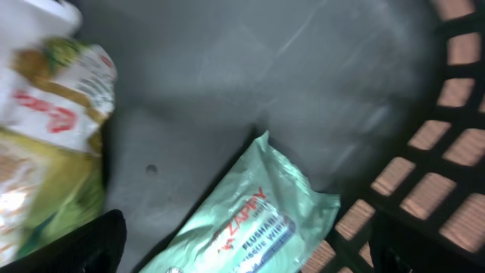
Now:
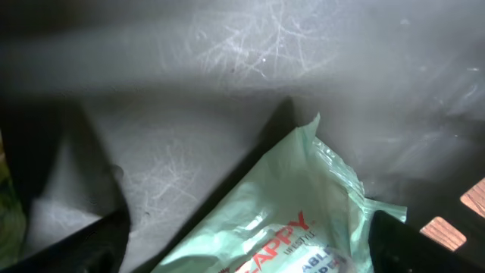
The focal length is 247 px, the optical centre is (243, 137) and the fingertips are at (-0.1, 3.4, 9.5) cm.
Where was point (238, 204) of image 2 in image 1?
[225, 187]
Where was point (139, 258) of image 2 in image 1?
[163, 233]
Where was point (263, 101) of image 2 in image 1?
[239, 127]
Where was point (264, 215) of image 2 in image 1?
[240, 191]
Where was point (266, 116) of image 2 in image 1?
[241, 137]
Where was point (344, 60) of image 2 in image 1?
[284, 101]
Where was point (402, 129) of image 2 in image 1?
[331, 142]
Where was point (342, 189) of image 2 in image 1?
[289, 178]
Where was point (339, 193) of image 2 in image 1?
[287, 180]
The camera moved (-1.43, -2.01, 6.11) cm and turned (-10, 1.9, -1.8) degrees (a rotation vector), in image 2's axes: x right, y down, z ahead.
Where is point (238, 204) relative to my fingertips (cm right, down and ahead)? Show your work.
Match in image 1: (225, 187)
Lens distortion: small
Without the rotation = (225, 187) rotated by (10, -1.9, 1.8) degrees = (216, 143)
Parallax in y = 143 - 204 = -61 px
Pixels from centre = 143 - 137 = 6 px
Depth = (focal length * move down - pixels from centre * move ahead) / parallax = (247 * (-2.01) - 6 * 6.11) / (-61) = (-496.47 - 36.66) / (-61) = -533.13 / (-61) = 8.7 cm
Right of the camera = (x - centre x) * depth / focal length = (238 - 243) * 8.7 / 247 = -0.2 cm
Down from the camera = (y - centre y) * depth / focal length = (204 - 137) * 8.7 / 247 = 2.4 cm
From the fingertips = (right, down, depth) - fingertips = (-0.2, 2.4, 8.7) - (-0.1, 3.4, 9.5) = (-0.1, -1.0, -0.8) cm
Between the fingers? maybe
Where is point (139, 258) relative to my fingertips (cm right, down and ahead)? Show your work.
Match in image 1: (163, 233)
Lens distortion: small
Without the rotation = (163, 233) rotated by (10, -1.9, 1.8) degrees = (156, 184)
Parallax in y = 184 - 258 = -74 px
Pixels from centre = 184 - 137 = 47 px
Depth = (focal length * move down - pixels from centre * move ahead) / parallax = (247 * (-2.01) - 47 * 6.11) / (-74) = (-496.47 - 287.17) / (-74) = -783.64 / (-74) = 10.6 cm
Right of the camera = (x - centre x) * depth / focal length = (139 - 243) * 10.6 / 247 = -4.5 cm
Down from the camera = (y - centre y) * depth / focal length = (258 - 137) * 10.6 / 247 = 5.2 cm
From the fingertips = (right, down, depth) - fingertips = (-4.5, 5.2, 10.6) - (-0.1, 3.4, 9.5) = (-4.4, 1.8, 1.1) cm
Between the fingers? no
